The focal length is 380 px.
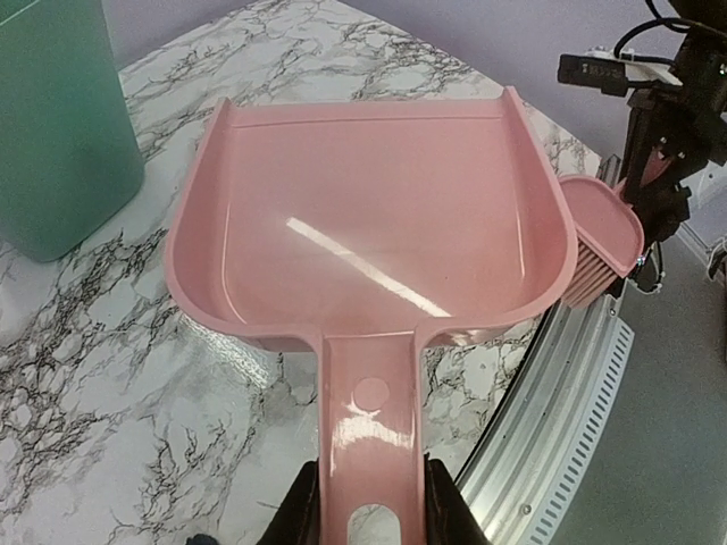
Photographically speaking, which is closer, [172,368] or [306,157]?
[306,157]

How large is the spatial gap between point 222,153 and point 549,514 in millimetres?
424

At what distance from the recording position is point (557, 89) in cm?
57.8

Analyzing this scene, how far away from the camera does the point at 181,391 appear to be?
307 mm

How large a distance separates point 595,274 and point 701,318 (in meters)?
0.382

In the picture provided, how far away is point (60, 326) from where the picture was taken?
0.302 metres

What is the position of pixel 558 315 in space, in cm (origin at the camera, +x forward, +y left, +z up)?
(41.8, -22.3, -4.2)

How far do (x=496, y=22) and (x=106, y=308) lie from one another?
0.730 metres

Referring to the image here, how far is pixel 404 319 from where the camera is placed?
0.452ft

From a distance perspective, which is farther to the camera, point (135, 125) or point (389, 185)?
point (135, 125)

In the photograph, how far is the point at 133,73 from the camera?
1.507 ft

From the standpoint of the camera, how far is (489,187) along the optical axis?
151mm

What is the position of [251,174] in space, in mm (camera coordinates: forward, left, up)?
(157, 52, 46)

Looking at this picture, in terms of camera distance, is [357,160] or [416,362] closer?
[416,362]

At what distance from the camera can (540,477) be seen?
0.334m

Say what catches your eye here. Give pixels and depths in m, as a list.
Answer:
- pink dustpan [375, 217]: 0.151 m

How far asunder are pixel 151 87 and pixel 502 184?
21.14 inches

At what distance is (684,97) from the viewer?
18.5 cm
